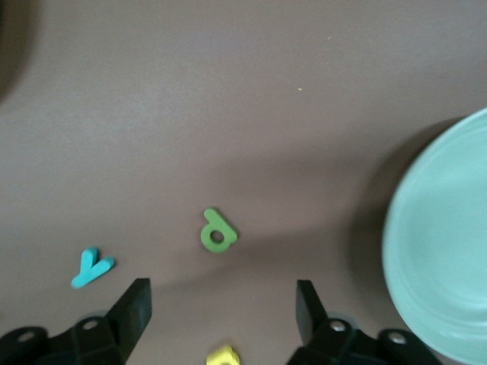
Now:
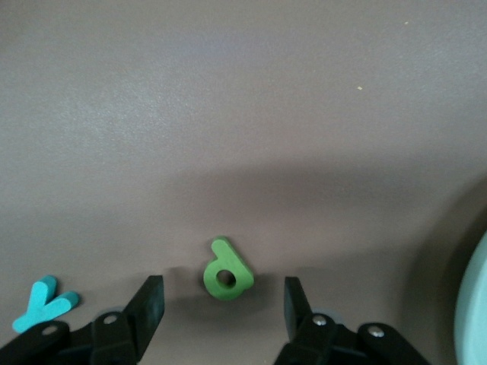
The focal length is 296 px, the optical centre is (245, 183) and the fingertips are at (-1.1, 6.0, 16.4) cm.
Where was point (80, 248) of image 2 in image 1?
[111, 225]
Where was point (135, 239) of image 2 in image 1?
[149, 214]
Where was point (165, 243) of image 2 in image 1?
[171, 215]
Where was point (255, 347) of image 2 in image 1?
[242, 285]
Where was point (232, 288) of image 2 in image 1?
[221, 243]
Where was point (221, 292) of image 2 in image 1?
[213, 246]
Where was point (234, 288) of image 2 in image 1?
[223, 243]
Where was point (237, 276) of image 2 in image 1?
[225, 234]
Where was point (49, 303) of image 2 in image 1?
[94, 266]
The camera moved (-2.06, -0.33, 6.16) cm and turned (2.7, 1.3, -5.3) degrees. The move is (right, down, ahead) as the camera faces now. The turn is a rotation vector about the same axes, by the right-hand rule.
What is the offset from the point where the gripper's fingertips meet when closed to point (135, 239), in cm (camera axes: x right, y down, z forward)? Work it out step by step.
Same point in image 1: (149, 214)
Lens distortion: small
Corrected for the turn = (149, 214) rotated by (-2.7, -1.3, 5.3) degrees = (138, 219)
Disparity in y = 219 − 239 = -20 px
Pixels from centre = 219 − 183 = 36 px
Depth = (focal length × move down − pixels from centre × move ahead) / disparity = (296 × (-0.33) − 36 × 6.16) / (-20) = (-97.68 − 221.76) / (-20) = -319.44 / (-20) = 16.0 cm
Right of the camera = (x − centre x) × depth / focal length = (135 − 245) × 16.0 / 296 = -5.9 cm
Down from the camera = (y − centre y) × depth / focal length = (239 − 183) × 16.0 / 296 = 3.0 cm
Offset = (right, down, depth) − fingertips = (-5.9, 3.0, 16.0) − (-1.1, 6.0, 16.4) = (-4.8, -3.0, -0.4) cm
Between the fingers? no
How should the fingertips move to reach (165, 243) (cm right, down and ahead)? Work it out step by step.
Same point in image 1: (171, 215)
Lens distortion: small
Corrected for the turn = (171, 215) rotated by (-2.7, -1.3, 5.3) degrees = (160, 222)
Disparity in y = 222 − 243 = -21 px
Pixels from centre = 222 − 183 = 39 px
Depth = (focal length × move down − pixels from centre × move ahead) / disparity = (296 × (-0.33) − 39 × 6.16) / (-21) = (-97.68 − 240.24) / (-21) = -337.92 / (-21) = 16.1 cm
Right of the camera = (x − centre x) × depth / focal length = (165 − 245) × 16.1 / 296 = -4.4 cm
Down from the camera = (y − centre y) × depth / focal length = (243 − 183) × 16.1 / 296 = 3.3 cm
Offset = (right, down, depth) − fingertips = (-4.4, 3.3, 16.1) − (-1.1, 6.0, 16.4) = (-3.3, -2.7, -0.3) cm
Between the fingers? no
